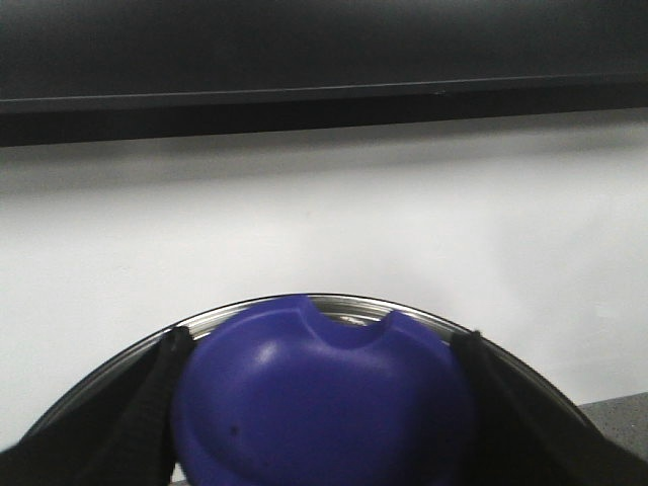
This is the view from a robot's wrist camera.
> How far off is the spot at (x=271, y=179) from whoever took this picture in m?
That's 0.340 m.
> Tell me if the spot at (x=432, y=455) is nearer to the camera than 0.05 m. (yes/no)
no
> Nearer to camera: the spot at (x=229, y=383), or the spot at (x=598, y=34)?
The spot at (x=229, y=383) sits closer.
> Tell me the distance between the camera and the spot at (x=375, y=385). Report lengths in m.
The camera is 0.096 m from the spot at (x=375, y=385).
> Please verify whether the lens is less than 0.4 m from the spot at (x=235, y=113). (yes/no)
yes
